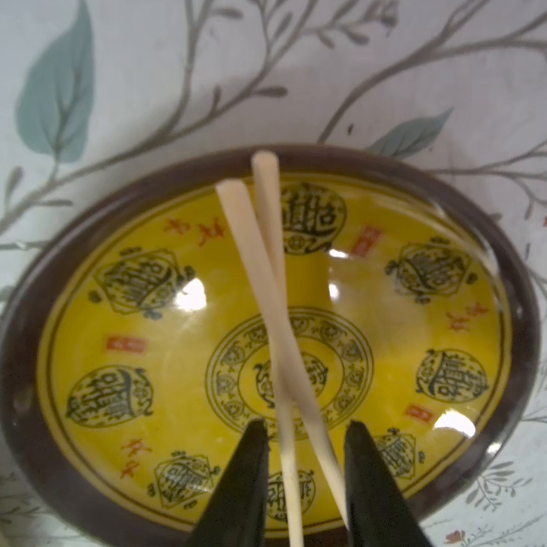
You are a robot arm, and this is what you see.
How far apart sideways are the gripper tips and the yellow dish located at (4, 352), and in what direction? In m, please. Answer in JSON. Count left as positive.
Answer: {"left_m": 0.070}
